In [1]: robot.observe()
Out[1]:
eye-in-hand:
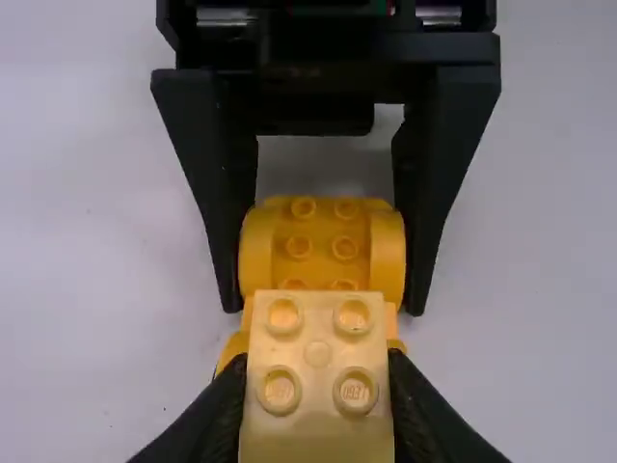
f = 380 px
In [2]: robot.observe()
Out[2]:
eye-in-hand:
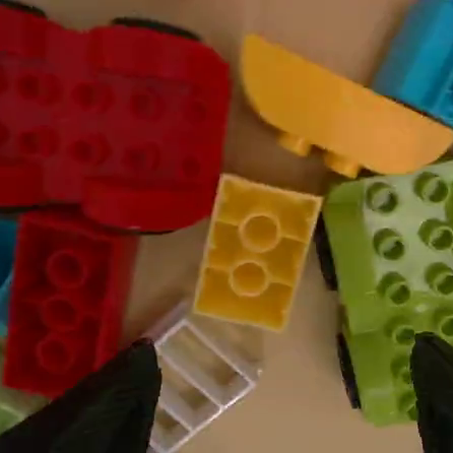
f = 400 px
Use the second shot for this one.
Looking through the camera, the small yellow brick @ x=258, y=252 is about five inches away.
